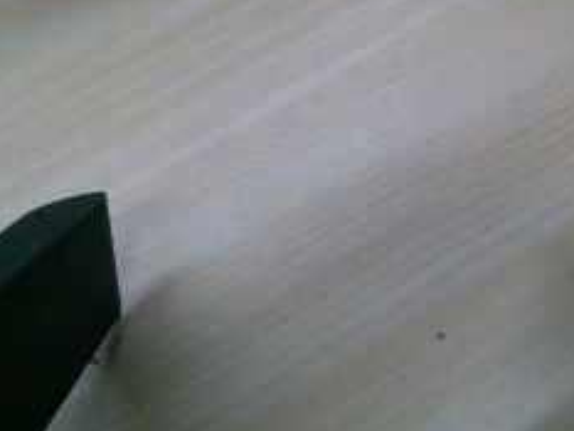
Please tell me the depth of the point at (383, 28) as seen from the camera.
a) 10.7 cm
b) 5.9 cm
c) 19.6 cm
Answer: c
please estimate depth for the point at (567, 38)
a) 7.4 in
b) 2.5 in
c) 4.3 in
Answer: a
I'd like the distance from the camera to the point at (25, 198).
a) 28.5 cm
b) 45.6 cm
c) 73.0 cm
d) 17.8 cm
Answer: d
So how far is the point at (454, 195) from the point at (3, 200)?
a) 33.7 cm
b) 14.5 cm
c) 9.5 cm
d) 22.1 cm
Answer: b
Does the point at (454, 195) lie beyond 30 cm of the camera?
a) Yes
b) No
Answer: b
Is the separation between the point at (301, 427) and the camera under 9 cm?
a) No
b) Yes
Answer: a
